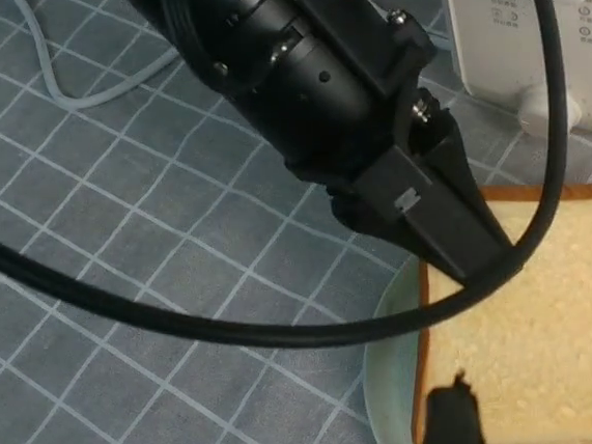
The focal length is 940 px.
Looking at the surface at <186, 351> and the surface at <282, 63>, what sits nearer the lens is the surface at <282, 63>.
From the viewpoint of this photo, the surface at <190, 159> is 0.608 m away.
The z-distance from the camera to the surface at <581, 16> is 0.428 m.
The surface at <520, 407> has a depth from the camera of 0.414 m.
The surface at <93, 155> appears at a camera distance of 0.638 m.
